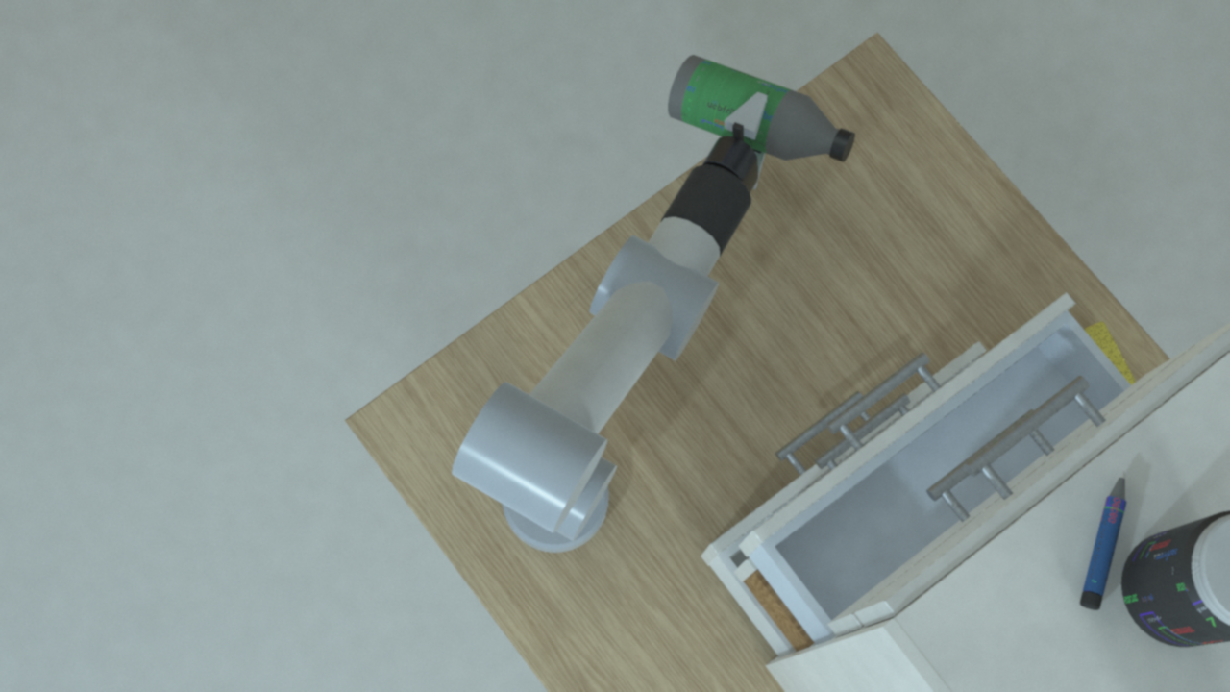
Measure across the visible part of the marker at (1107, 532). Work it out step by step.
Physical size ≈ 9.3 cm
Endpoints: (1088, 609), (1123, 471)
Size in the image = sqrt((1123 - 1088)^2 + (609 - 471)^2) = 142 px
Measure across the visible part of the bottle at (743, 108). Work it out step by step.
Physical size ≈ 18.2 cm
Endpoints: (674, 82), (850, 148)
Size in the image = sqrt((850 - 674)^2 + (148 - 82)^2) = 188 px
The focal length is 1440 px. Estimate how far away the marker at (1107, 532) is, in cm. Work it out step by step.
Depth = focal length * physical size / size in the image = 1440 * 9.3 / 142 = 94.3 cm
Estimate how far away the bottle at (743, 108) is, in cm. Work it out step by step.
Depth = focal length * physical size / size in the image = 1440 * 18.2 / 188 = 139.4 cm
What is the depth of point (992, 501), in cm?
107.3
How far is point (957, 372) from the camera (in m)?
1.417
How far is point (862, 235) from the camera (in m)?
1.562
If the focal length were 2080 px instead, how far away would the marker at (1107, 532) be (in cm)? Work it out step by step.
Depth = focal length * physical size / size in the image = 2080 * 9.3 / 142 = 136.2 cm
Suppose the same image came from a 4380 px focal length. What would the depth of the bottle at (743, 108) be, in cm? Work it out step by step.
Depth = focal length * physical size / size in the image = 4380 * 18.2 / 188 = 424.0 cm
